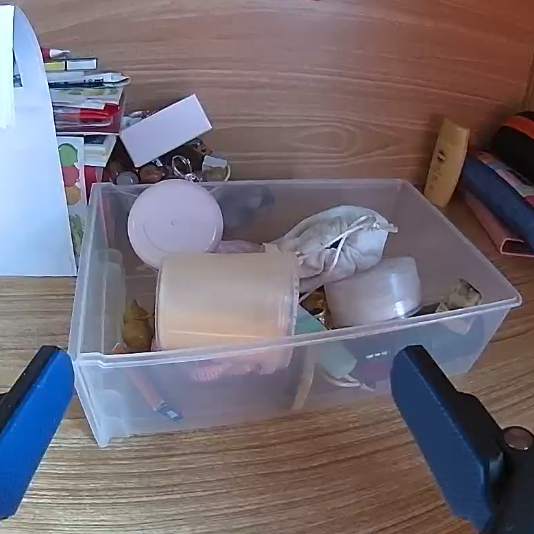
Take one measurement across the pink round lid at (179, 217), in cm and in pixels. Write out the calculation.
Physical size ≈ 6.0 cm
Edges: (128, 235), (218, 205)
Apparent size = √((218 − 128)² + (235 − 205)²) = 95 px
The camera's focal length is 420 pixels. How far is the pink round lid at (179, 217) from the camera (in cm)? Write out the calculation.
Depth = focal length × physical size / apparent size = 420 × 6.0 / 95 = 26.5 cm
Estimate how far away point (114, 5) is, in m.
0.33
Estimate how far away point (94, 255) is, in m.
0.24
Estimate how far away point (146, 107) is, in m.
0.39
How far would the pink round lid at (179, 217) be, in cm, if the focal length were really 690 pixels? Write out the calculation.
Depth = focal length × physical size / apparent size = 690 × 6.0 / 95 = 43.6 cm
